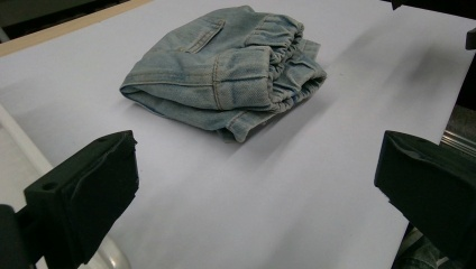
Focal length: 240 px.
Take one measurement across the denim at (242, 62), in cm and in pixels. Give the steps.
Actual size ≈ 16.6 cm
Edges: (163, 116), (299, 24)
Size in the image = sqrt((299 - 163)^2 + (116 - 24)^2) = 164 px
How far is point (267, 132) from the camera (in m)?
0.241
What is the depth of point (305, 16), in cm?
42.0
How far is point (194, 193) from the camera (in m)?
0.198
